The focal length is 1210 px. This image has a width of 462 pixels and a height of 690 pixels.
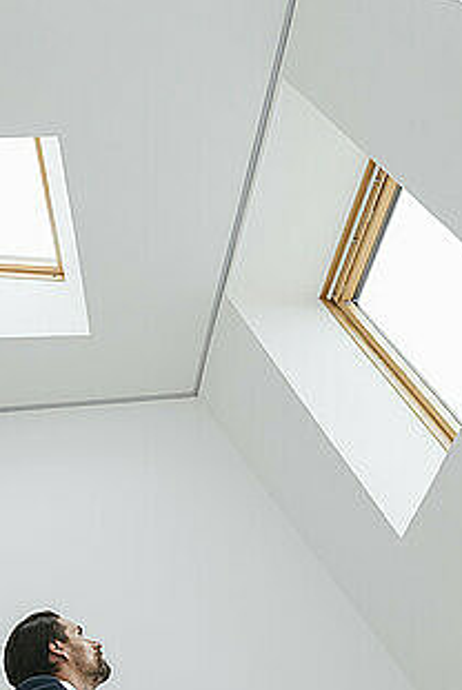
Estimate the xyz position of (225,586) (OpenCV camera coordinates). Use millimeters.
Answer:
(-18, 810, 4021)

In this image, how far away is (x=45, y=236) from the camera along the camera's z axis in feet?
14.4

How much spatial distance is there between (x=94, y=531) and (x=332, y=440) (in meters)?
1.01

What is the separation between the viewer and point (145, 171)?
137 inches

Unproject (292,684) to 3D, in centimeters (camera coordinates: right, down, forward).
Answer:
(19, 108, 381)

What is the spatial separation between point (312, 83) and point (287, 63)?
4.7 inches

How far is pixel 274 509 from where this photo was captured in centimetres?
418

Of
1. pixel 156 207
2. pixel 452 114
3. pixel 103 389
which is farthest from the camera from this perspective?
pixel 103 389

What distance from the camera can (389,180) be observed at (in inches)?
140

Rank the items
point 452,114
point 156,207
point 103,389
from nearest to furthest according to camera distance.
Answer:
point 452,114 → point 156,207 → point 103,389

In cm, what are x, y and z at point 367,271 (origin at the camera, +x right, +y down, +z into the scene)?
(44, -23, 390)

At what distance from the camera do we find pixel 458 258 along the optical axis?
11.3ft

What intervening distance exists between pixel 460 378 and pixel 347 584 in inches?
33.0

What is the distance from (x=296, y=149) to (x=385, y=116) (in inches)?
24.7

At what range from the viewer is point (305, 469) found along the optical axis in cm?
385

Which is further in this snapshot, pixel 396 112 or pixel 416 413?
pixel 416 413

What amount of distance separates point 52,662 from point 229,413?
6.55 feet

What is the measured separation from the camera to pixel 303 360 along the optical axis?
12.5 feet

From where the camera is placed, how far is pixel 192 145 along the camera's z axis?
134 inches

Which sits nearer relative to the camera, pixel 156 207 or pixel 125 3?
pixel 125 3

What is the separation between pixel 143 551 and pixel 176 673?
0.45 meters

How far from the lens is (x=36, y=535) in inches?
163
